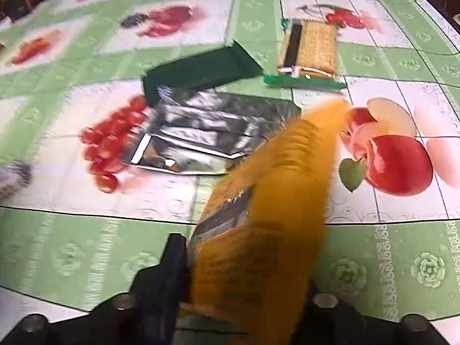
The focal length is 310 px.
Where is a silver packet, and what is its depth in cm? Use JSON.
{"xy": [213, 129], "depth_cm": 18.0}
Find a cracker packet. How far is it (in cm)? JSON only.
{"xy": [308, 50], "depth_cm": 23.5}
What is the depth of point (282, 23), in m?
0.31
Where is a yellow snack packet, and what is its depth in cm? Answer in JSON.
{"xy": [274, 198], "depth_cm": 8.8}
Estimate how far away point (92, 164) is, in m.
0.20
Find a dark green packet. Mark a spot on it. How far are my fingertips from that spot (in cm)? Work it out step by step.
Where the fingertips would meet: pixel (224, 248), depth ≈ 12.9 cm
Dark green packet: pixel (198, 71), depth ≈ 25.0 cm
Ahead = object depth − fingertip depth = 25.0 − 12.9 = 12.1 cm
Right of the fingertips ≈ -2.0 cm
Down from the fingertips ≈ -11.3 cm
Distance = √(ahead² + right² + down²) = √(12.1² + (-2.0)² + (-11.3)²) = 16.7 cm
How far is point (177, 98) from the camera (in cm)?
19.9
